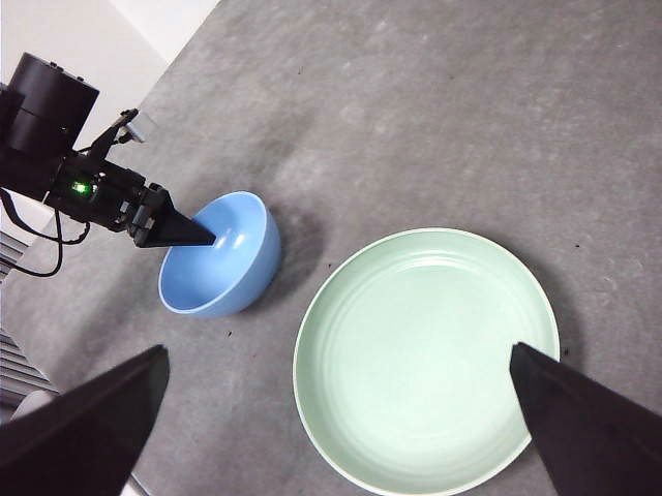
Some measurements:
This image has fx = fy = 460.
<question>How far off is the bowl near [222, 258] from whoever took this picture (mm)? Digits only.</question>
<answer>499</answer>
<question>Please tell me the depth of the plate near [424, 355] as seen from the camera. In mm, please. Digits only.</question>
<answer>357</answer>
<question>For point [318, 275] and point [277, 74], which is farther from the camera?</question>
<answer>point [277, 74]</answer>
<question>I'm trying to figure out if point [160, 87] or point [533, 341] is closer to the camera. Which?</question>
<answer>point [533, 341]</answer>
